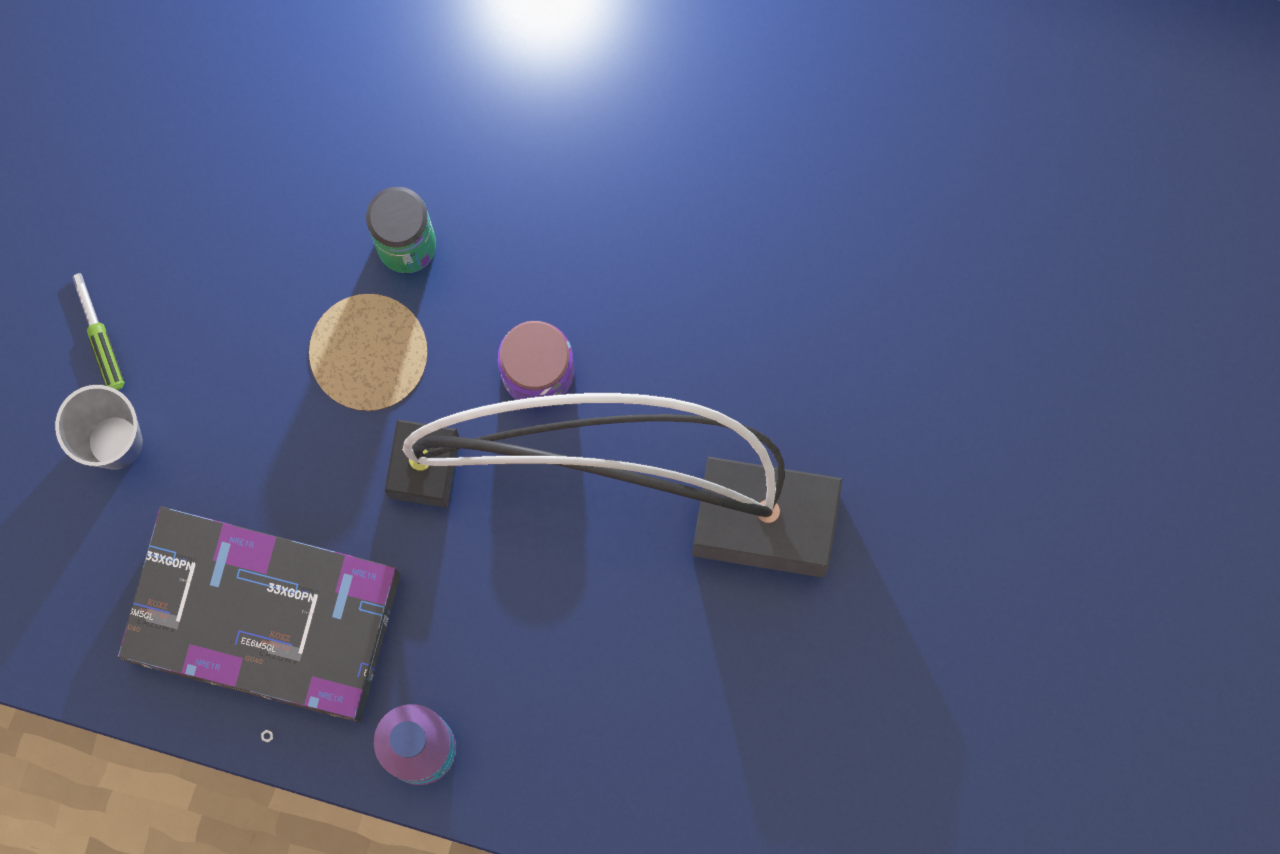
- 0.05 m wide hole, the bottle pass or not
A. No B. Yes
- A
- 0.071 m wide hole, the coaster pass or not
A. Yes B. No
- B
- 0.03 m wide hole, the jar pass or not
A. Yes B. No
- B
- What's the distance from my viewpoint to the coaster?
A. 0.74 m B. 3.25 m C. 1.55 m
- B
